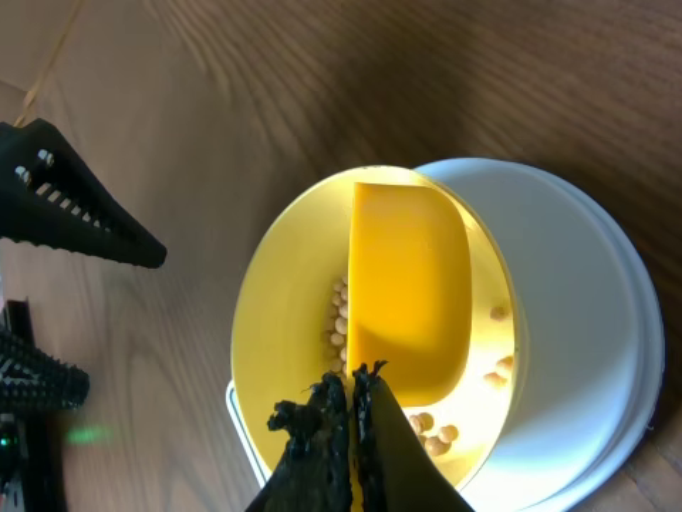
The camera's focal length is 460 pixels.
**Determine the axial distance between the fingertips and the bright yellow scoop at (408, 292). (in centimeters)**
2.9 cm

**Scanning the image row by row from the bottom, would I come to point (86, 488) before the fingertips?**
yes

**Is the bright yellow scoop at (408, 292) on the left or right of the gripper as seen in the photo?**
right

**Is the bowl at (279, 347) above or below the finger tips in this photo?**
above

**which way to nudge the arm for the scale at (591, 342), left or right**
right

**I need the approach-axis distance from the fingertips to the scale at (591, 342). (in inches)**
2.1 in

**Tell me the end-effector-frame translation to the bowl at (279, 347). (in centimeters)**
left 2.5 cm, down 4.8 cm and forward 9.1 cm

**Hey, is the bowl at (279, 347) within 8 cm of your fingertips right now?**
no

